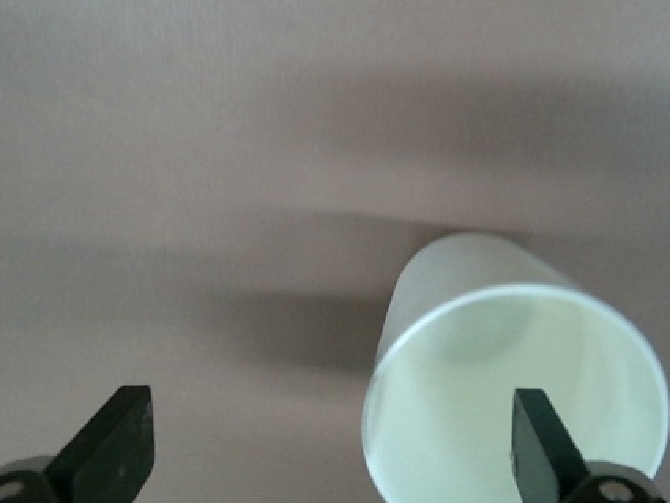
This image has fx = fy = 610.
To center on the cup, the arm must translate right.
Looking down the gripper's axis, the fingertips are behind the cup by 7.0cm.
In the end effector frame, the vertical misalignment between the approach axis and the cup is 0.5cm up.
